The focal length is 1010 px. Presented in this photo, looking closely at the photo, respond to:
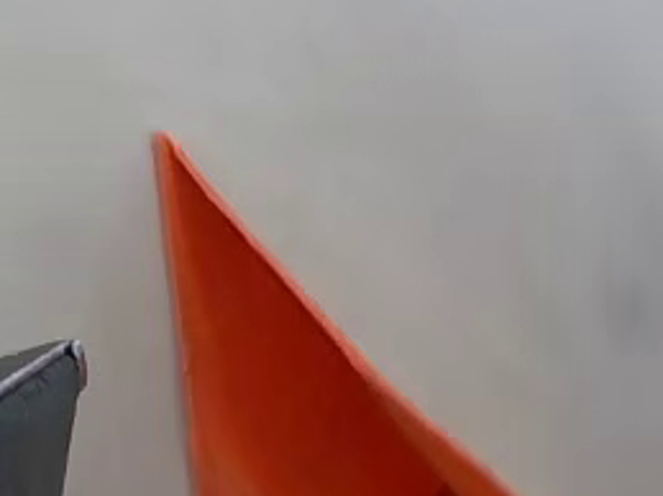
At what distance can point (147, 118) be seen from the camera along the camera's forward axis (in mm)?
173

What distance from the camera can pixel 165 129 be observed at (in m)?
0.174

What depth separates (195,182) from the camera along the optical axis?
0.559 ft

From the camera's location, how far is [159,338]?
0.153m
